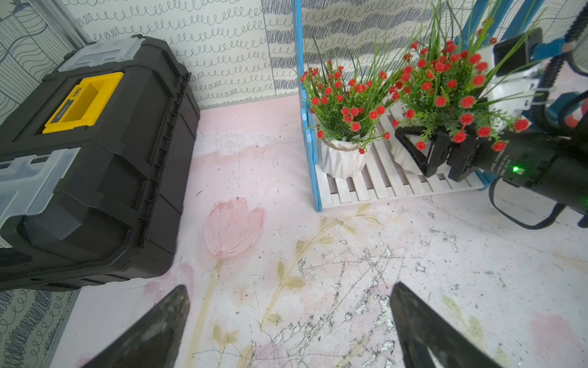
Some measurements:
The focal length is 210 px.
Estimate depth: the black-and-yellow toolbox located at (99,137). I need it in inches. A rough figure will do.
10
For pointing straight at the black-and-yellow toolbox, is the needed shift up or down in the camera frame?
up
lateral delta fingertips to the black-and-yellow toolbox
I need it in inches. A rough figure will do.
left by 9
